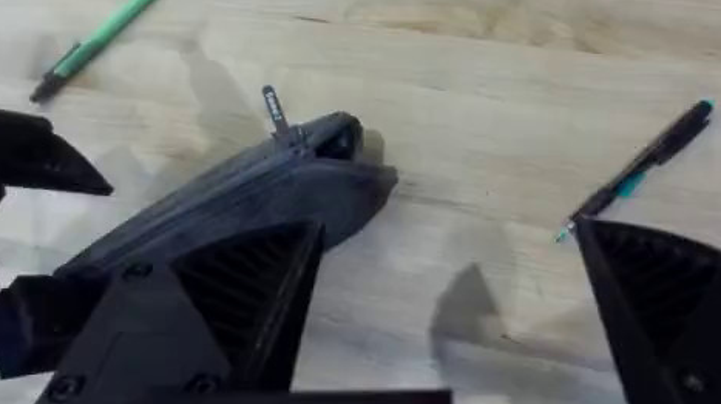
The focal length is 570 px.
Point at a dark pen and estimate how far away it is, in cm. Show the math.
Location: (689, 125)
Opposite edges: (556, 241), (712, 105)
Apparent size = sqrt((712 - 556)**2 + (241 - 105)**2) = 207 px
True size ~ 14.4 cm
Depth = focal length * true size / apparent size = 570 * 14.4 / 207 = 39.7 cm
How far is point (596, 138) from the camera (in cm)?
41.0
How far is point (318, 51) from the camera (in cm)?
46.1
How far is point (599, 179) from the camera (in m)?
0.403
